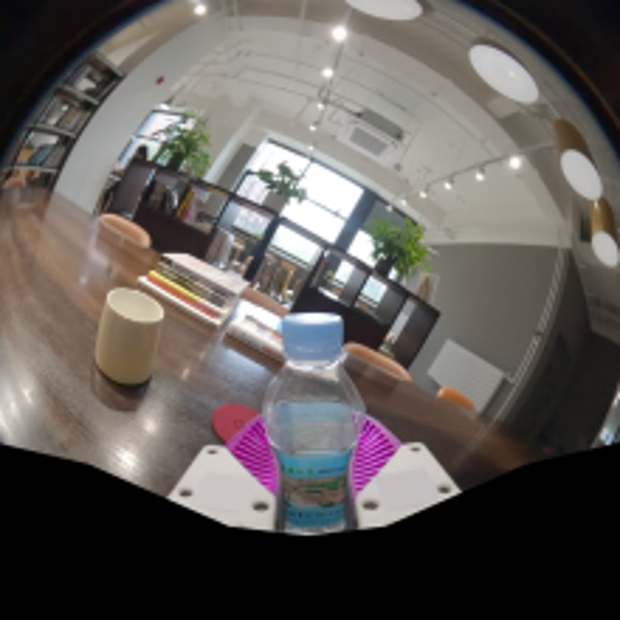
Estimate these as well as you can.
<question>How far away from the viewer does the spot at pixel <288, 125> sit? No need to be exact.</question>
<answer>Maybe 4.92 meters.</answer>
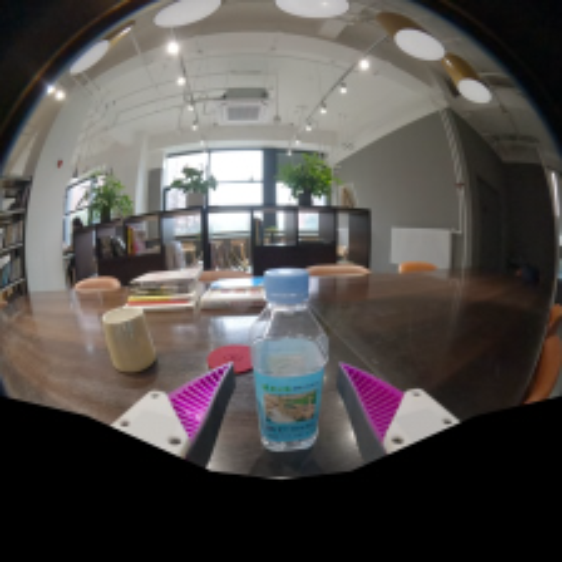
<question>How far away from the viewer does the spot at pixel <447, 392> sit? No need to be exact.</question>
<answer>Maybe 0.20 meters.</answer>
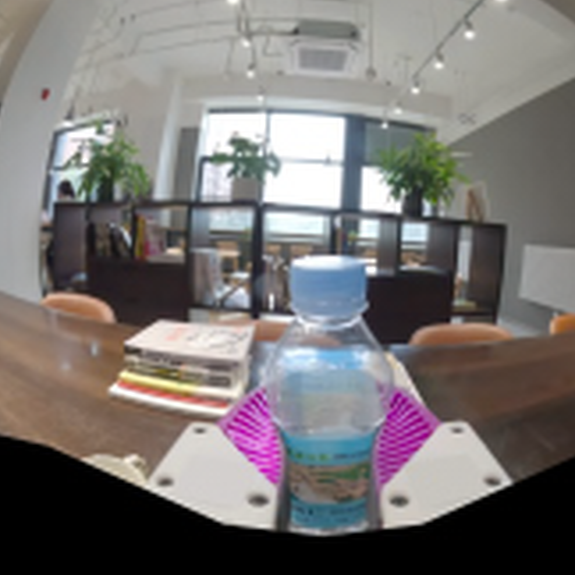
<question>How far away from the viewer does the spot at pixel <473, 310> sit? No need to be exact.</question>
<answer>Maybe 1.66 meters.</answer>
